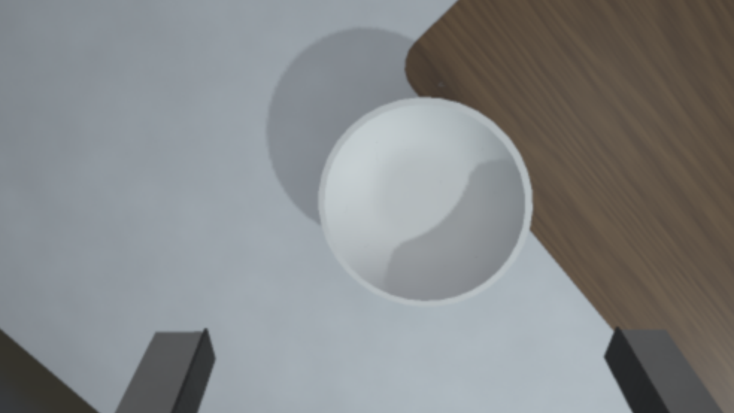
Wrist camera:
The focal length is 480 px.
Which way to the bowl at <425, 202> from the tool tip, left or right?
right
how far till the fingertips are even with the spot at <431, 79>
15.1 centimetres more.
sideways move needed to align with the spot at <102, 38>?
14.7 centimetres to the left.
Must the jaws be moved left so they line up with the spot at <431, 79>? Reply YES or NO.
NO
